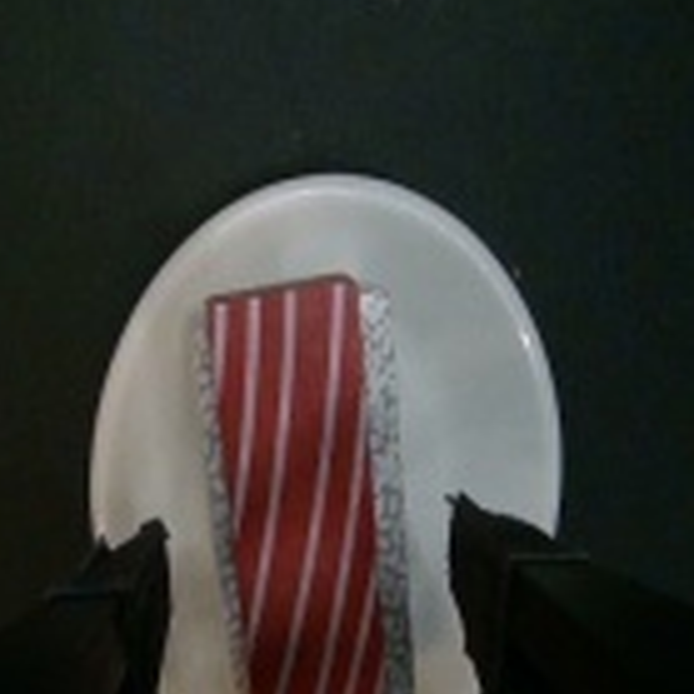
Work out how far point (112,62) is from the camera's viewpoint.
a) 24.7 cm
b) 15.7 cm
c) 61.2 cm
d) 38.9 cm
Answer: b
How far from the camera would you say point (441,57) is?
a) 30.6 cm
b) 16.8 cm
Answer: b
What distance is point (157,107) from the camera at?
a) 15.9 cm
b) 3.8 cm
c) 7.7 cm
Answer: a
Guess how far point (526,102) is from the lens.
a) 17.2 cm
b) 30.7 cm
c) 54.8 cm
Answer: a
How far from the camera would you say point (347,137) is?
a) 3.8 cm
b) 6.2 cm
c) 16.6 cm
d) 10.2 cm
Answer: c
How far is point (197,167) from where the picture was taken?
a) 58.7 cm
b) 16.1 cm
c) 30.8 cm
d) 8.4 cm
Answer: b
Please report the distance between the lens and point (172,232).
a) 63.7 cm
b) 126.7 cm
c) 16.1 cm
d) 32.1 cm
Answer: c
